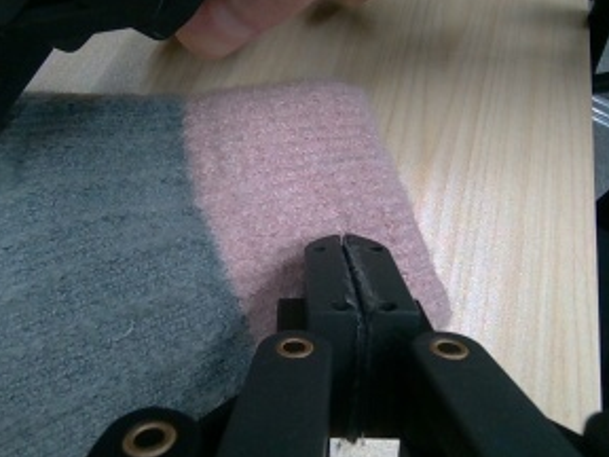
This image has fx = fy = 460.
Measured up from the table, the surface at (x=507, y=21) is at 0 cm.
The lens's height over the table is 12 cm.
